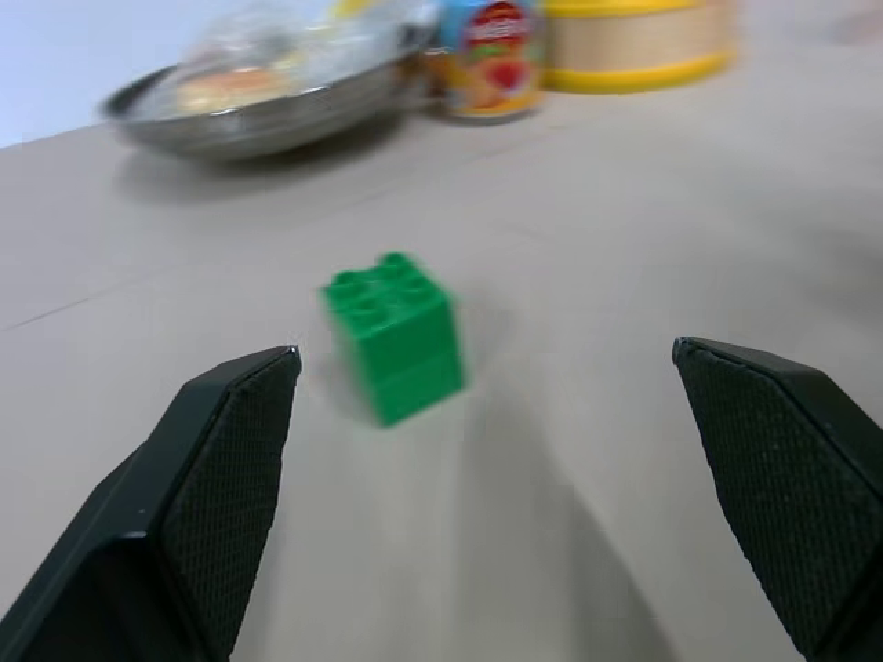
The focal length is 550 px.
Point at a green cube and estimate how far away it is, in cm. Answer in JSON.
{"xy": [392, 334], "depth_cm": 15.5}
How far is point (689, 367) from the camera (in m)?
0.098
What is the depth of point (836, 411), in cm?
6.8
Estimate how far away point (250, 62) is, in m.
0.363
